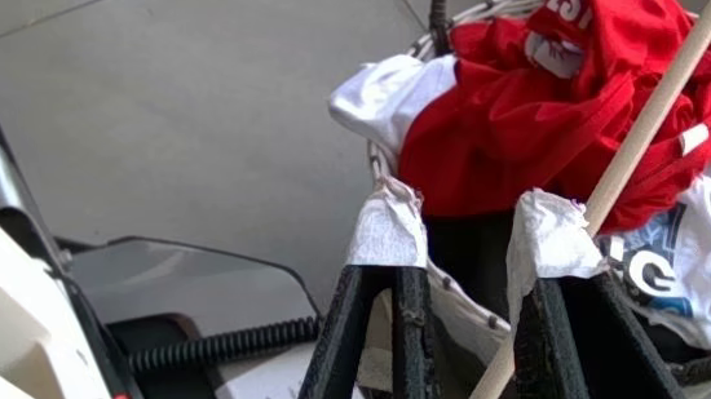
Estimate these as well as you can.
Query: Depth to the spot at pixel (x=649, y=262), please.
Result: roughly 601 mm
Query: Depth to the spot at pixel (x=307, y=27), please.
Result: roughly 1133 mm
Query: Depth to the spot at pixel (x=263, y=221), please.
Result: roughly 1003 mm
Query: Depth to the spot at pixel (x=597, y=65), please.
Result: roughly 559 mm
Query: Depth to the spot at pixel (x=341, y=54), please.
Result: roughly 1110 mm
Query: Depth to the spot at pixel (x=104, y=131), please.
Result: roughly 1072 mm
